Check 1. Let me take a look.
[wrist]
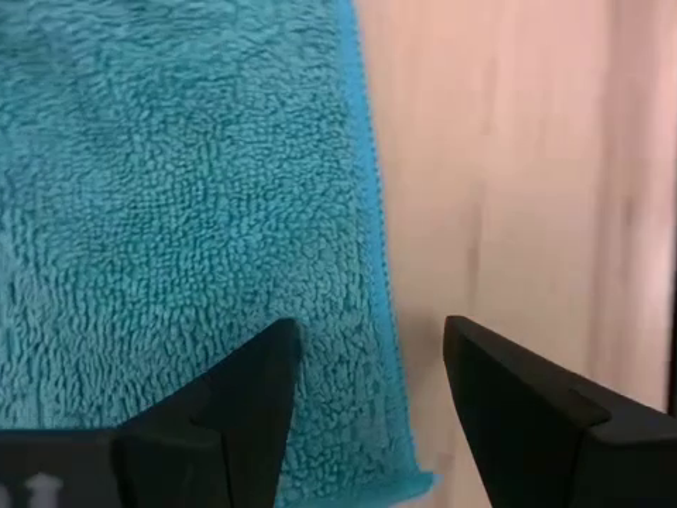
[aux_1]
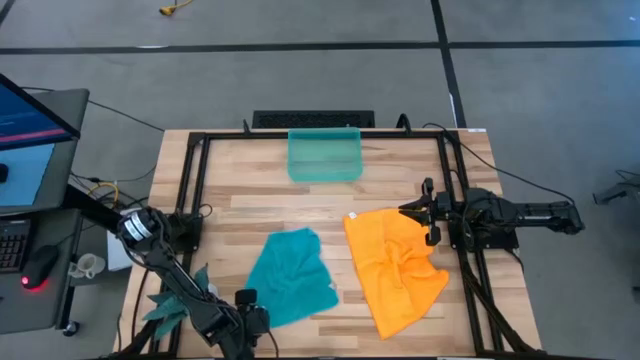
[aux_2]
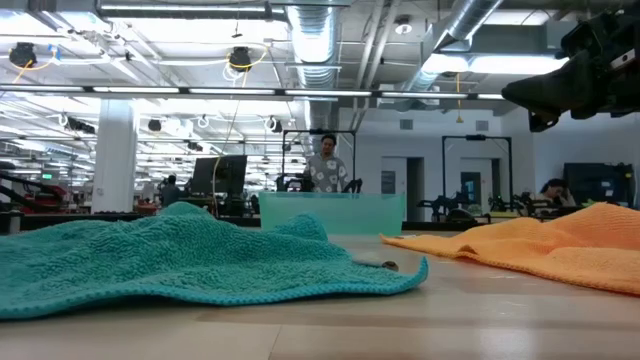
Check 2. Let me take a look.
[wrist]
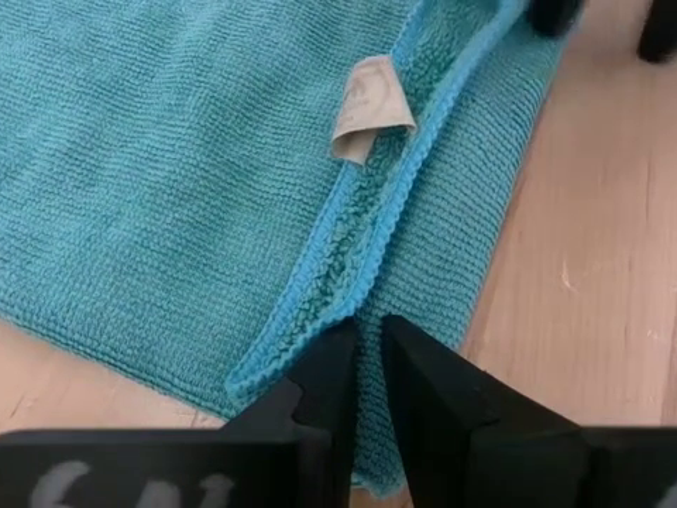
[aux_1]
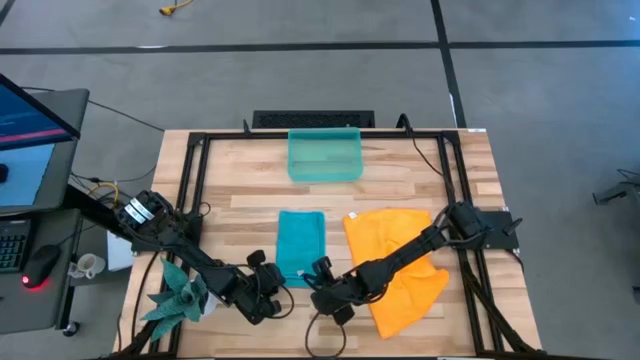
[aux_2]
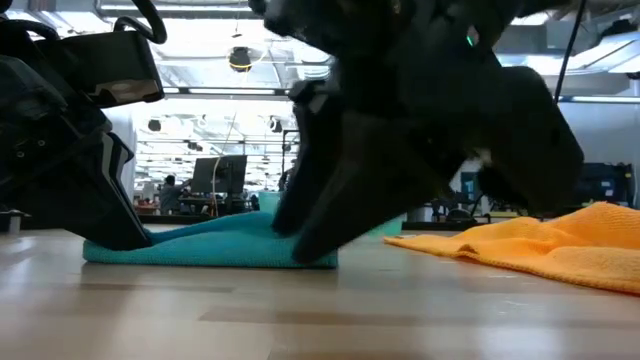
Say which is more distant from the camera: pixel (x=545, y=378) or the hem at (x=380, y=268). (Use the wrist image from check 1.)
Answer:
hem at (x=380, y=268)
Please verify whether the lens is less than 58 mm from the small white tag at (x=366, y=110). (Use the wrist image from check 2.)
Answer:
no
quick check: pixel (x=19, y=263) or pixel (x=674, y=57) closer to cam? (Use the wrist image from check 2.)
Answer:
pixel (x=19, y=263)
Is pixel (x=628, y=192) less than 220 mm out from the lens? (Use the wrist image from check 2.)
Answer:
yes
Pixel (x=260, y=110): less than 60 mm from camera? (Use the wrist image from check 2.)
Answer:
no
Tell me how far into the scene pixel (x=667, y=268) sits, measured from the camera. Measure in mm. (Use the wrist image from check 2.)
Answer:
121
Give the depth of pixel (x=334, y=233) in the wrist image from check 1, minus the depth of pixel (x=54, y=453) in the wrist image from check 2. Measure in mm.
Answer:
81
